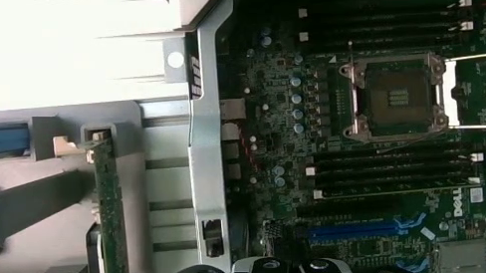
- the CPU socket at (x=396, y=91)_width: 81 mm.
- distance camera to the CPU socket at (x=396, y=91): 351 mm.
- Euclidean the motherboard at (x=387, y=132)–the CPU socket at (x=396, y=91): 37 mm.
